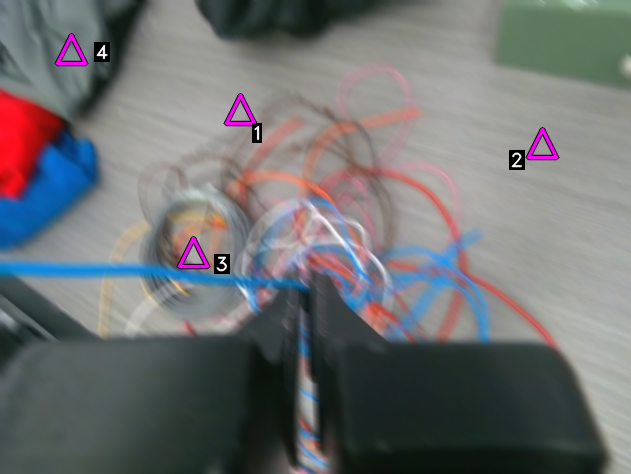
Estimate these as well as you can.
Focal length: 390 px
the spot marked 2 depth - 11.1 inches.
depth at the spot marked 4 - 15.8 inches.
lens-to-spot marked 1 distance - 14.8 inches.
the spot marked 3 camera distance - 14.2 inches.
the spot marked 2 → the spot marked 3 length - 12.0 inches.
